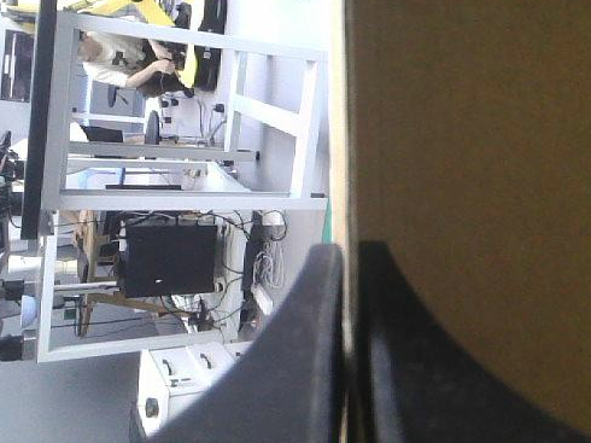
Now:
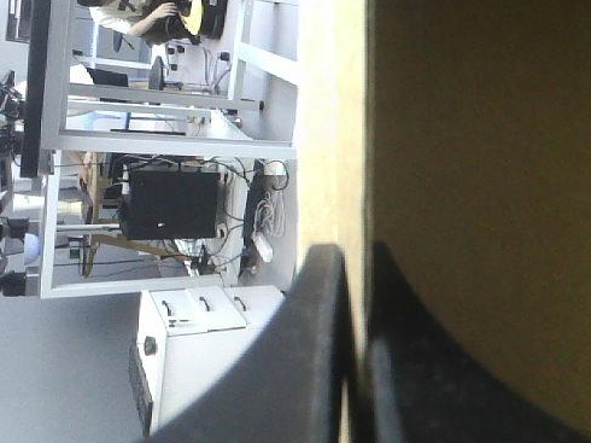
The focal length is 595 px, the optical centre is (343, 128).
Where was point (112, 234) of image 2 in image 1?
[109, 292]
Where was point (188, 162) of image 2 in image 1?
[185, 216]
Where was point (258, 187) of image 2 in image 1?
[256, 238]
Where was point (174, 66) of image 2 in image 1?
[168, 119]
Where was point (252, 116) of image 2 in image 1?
[249, 166]
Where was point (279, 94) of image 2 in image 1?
[275, 144]
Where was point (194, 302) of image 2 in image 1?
[195, 359]
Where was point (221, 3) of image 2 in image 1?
[215, 56]
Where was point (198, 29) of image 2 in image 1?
[192, 82]
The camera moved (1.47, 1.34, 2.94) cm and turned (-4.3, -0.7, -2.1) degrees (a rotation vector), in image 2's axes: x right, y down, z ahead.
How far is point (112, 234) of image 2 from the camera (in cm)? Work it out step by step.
Match in image 1: (109, 292)
Lens distortion: small
Without the rotation = (109, 292) rotated by (4.3, 0.7, 2.1) degrees = (116, 236)
Disparity in x = 116 - 112 = 4 px, too small to triangulate
Depth by eye ≈ 357.5 cm
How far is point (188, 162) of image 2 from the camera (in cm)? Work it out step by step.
Match in image 1: (185, 216)
Lens distortion: small
Without the rotation = (185, 216) rotated by (4.3, 0.7, 2.1) degrees = (192, 165)
Disparity in x = 192 - 188 = 4 px, too small to triangulate
Depth by eye ≈ 322.7 cm
